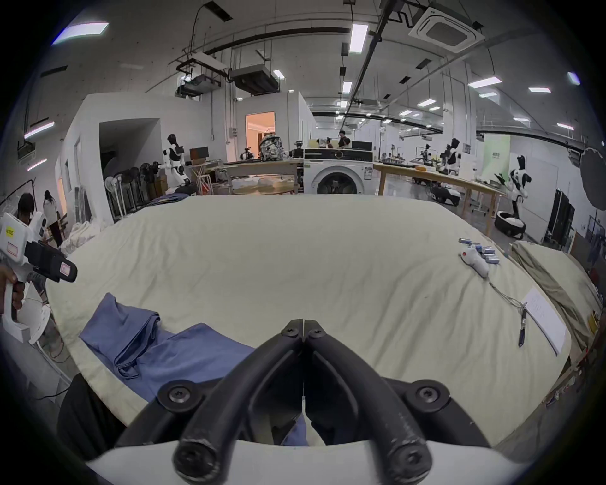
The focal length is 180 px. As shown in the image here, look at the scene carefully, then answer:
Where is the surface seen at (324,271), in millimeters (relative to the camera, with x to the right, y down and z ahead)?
(48, 64, 392)

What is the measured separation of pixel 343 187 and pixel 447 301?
1.346 meters

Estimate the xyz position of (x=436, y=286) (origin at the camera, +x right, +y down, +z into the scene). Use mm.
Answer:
(299, 98, 321)

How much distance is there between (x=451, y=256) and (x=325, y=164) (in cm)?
120.7

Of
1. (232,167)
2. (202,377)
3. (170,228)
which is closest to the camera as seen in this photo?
(202,377)

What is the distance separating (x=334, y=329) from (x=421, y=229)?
1.778 ft

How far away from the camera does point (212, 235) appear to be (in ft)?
1.794

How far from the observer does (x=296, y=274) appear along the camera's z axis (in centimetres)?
38.4

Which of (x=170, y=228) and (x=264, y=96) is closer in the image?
(x=170, y=228)

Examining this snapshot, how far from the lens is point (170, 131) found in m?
3.460

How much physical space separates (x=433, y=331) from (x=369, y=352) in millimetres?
127

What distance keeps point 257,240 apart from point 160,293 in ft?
1.004

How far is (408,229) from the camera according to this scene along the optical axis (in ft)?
1.897

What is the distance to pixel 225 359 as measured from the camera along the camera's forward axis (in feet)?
0.674

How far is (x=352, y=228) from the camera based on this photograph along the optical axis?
22.97 inches

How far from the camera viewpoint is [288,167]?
159.7 cm

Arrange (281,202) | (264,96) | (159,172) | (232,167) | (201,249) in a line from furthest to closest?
1. (264,96)
2. (159,172)
3. (232,167)
4. (281,202)
5. (201,249)

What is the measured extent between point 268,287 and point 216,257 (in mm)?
191

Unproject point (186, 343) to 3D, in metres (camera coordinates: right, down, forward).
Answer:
(-0.185, 0.160, 0.217)

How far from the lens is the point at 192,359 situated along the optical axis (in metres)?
0.193

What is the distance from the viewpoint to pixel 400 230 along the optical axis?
56.5cm

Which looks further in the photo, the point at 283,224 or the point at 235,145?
the point at 235,145
